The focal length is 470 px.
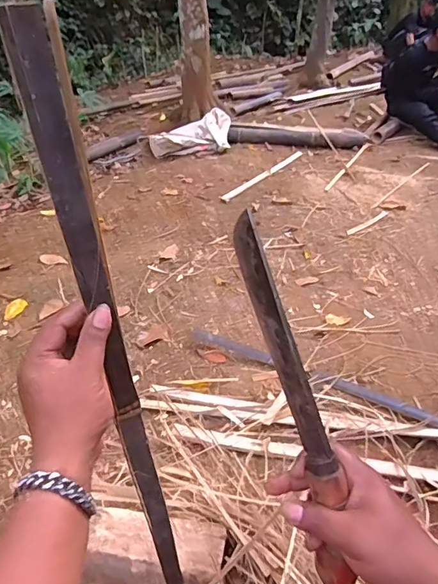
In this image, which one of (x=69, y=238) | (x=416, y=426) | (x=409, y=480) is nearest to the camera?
(x=69, y=238)

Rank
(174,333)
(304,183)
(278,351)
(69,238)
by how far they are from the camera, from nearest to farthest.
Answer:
(69,238) → (278,351) → (174,333) → (304,183)

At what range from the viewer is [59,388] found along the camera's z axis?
1.183ft

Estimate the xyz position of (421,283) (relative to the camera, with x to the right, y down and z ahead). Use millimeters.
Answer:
(786, -34, 1800)

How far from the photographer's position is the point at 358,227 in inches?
83.46

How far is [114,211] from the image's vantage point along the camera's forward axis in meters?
2.173

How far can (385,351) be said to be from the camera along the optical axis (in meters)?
1.471

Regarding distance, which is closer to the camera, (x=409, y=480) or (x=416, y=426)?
(x=409, y=480)

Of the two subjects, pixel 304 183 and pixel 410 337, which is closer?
pixel 410 337

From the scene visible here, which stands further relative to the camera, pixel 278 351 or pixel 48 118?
pixel 278 351

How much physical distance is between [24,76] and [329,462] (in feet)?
1.187

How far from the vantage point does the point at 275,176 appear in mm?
2606

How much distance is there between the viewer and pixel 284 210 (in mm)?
2274

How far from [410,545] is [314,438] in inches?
4.07

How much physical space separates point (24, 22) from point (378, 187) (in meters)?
2.453

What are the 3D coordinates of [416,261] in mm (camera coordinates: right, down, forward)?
(824, -127, 1935)

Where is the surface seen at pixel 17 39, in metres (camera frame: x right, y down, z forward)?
(-0.120, -0.150, 0.277)

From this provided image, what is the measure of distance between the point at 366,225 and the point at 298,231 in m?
0.324

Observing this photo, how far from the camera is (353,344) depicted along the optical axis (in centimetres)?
146.8

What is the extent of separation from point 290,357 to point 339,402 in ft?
3.125

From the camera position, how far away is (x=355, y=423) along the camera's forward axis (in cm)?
120.9

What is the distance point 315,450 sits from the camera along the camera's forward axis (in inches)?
15.60

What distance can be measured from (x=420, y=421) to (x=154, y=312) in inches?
34.24
